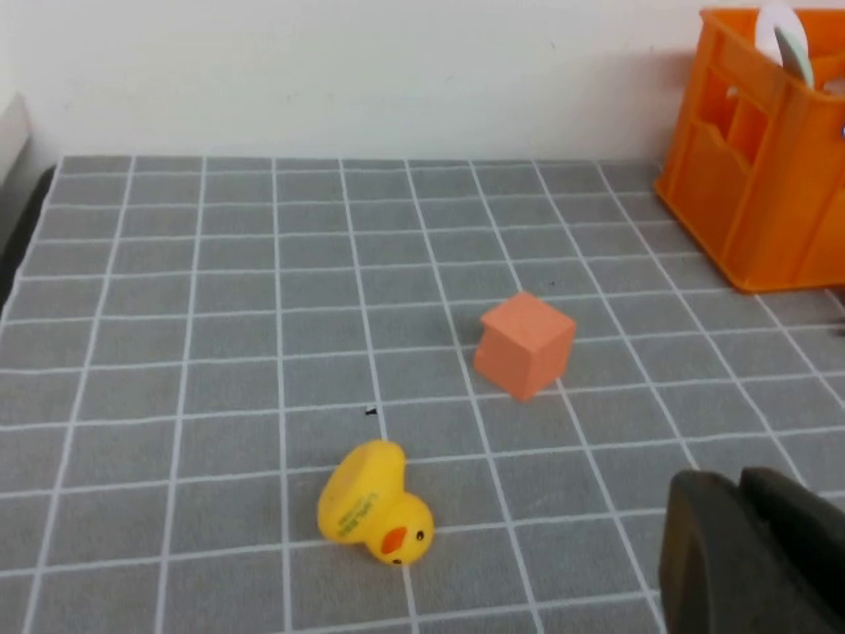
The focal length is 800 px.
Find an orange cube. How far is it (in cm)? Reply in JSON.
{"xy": [526, 342], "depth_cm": 40.3}
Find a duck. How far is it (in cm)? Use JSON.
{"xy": [365, 505], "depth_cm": 31.8}
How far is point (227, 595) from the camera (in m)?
0.324
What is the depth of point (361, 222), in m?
0.549
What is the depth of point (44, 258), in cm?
49.4
